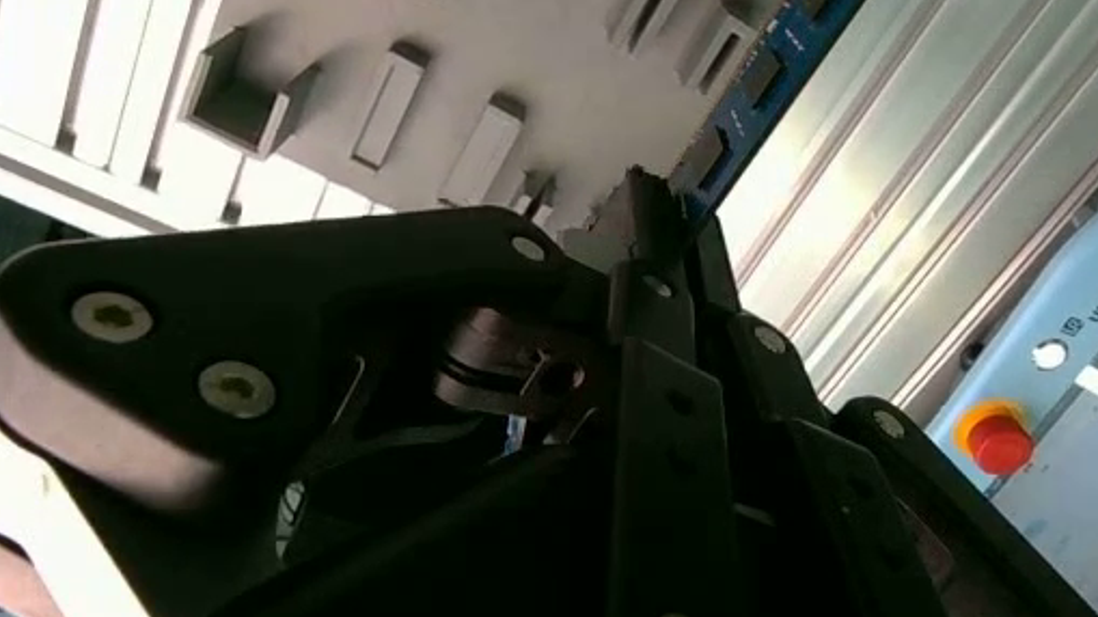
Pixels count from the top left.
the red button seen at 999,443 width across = 3.0 cm.
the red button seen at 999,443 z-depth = 41.3 cm.
